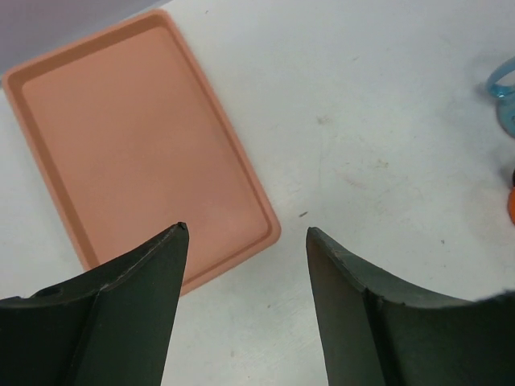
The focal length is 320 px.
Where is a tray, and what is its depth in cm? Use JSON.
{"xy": [138, 152], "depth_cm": 39.8}
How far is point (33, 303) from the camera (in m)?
0.060
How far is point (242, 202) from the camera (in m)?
0.394
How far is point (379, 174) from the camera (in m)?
0.416
